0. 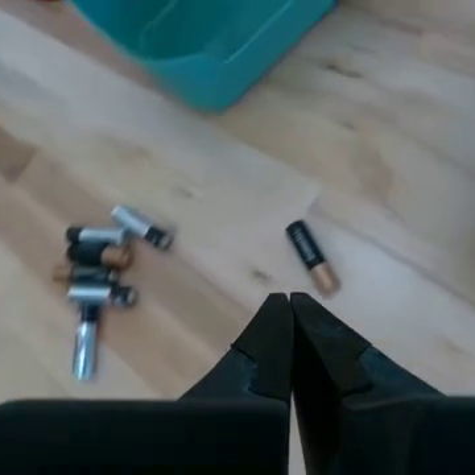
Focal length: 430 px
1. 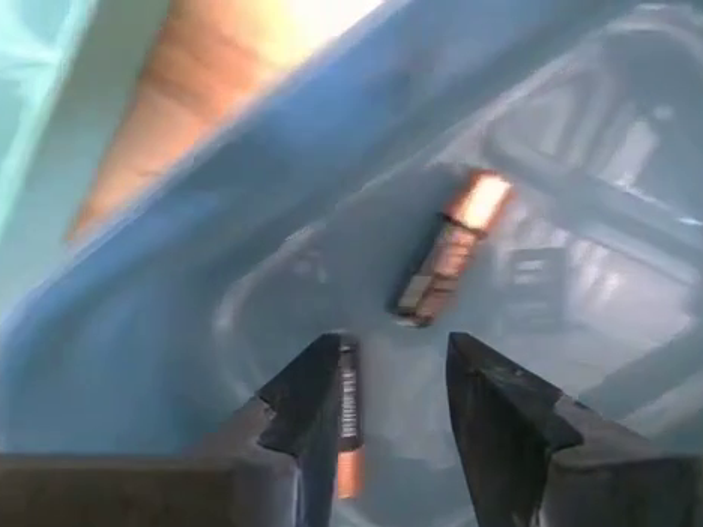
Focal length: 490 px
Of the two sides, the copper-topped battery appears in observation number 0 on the right.
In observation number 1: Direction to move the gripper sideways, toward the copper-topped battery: right.
